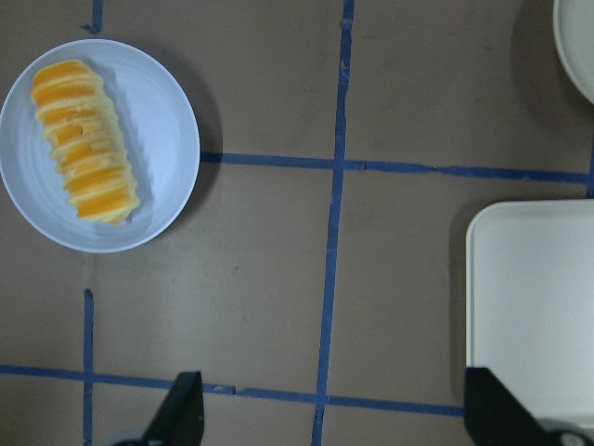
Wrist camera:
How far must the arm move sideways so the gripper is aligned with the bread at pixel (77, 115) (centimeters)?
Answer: Left 21.0cm.
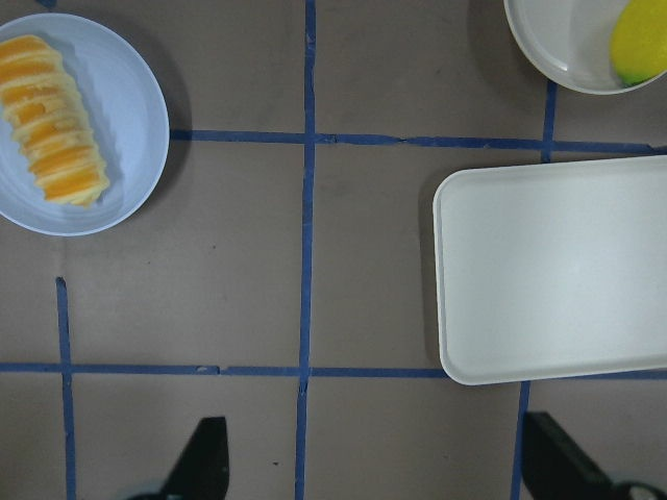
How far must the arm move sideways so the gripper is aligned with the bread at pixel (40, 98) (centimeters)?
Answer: Left 27.0cm.
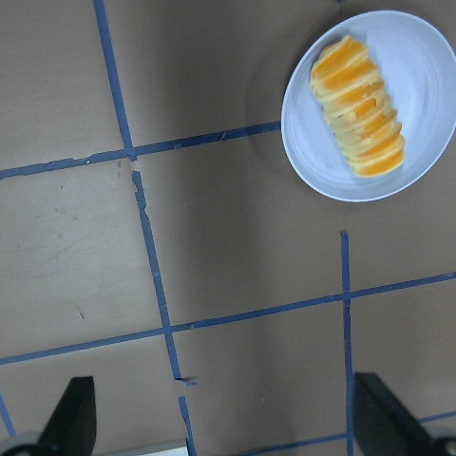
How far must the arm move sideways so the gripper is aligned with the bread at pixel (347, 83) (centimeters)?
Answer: Right 14.6cm.
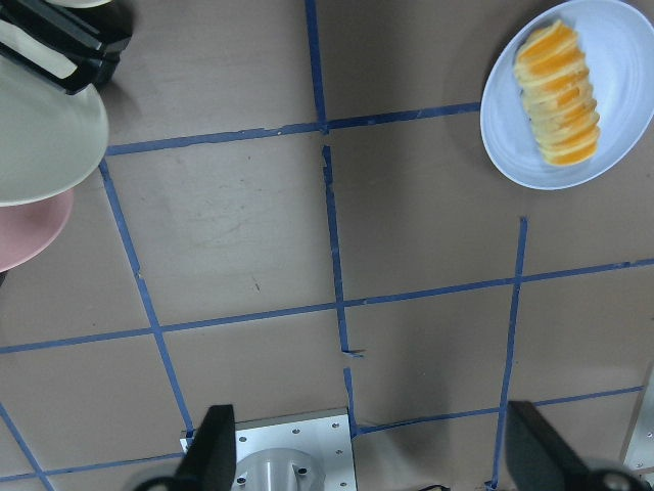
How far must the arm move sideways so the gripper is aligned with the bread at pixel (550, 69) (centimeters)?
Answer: Right 20.2cm.
